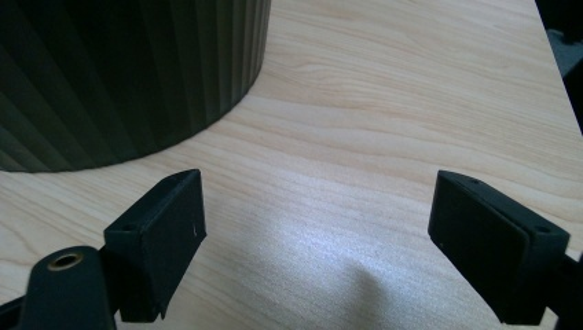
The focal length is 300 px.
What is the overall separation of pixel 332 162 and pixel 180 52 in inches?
3.26

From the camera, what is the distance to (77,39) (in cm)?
8.4

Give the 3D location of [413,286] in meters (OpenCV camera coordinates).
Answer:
(0.049, 0.049, 0.118)

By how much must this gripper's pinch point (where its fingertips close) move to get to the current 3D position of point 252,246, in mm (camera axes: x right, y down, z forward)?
(-24, 26, 7)

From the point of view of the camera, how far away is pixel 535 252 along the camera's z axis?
0.060m

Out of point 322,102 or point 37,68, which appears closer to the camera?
point 37,68

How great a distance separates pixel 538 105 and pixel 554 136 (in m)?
0.029

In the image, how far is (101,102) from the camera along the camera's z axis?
103mm

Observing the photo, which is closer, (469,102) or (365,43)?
(469,102)

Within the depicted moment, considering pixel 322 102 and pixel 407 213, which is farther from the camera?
pixel 322 102

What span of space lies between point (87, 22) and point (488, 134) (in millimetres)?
199

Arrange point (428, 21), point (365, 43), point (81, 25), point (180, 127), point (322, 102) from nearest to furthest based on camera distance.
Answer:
point (81, 25)
point (180, 127)
point (322, 102)
point (365, 43)
point (428, 21)

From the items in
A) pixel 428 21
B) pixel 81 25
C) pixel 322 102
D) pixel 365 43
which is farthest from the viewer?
pixel 428 21

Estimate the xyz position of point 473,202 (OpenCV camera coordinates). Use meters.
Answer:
(0.046, 0.010, 0.075)

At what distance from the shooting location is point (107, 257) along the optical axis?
6.2 centimetres

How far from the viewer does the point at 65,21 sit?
8.0 cm

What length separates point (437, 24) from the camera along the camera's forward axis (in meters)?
0.245

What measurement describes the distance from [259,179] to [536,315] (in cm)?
10.3

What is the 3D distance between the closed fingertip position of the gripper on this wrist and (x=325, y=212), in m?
0.026

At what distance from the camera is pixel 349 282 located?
0.381ft

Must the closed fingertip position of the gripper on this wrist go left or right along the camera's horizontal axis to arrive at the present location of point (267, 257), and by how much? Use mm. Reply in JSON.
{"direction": "left", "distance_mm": 18}

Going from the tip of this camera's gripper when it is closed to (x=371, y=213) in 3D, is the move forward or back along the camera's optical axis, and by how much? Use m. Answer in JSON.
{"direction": "forward", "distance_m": 0.023}

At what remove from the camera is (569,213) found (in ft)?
0.490

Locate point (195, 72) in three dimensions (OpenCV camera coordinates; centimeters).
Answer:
(-3.8, -3.7, 12.0)

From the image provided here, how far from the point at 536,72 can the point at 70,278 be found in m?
0.294

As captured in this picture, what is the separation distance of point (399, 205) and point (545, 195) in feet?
0.272

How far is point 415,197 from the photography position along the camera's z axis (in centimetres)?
14.3
